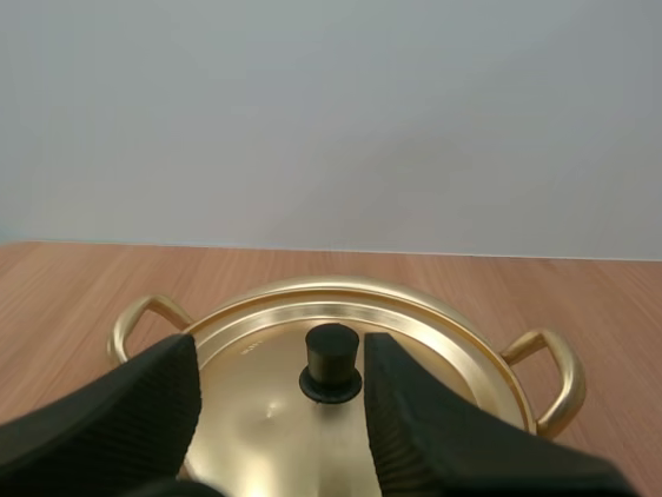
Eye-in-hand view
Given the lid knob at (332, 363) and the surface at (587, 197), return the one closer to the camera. The lid knob at (332, 363)
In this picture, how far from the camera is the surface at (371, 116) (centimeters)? 37.5 cm
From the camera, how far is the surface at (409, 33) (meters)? 0.341 m
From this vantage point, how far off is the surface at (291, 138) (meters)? 0.387 m
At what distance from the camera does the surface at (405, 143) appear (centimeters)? 38.7 cm
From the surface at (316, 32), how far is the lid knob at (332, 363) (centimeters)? 26.0 cm
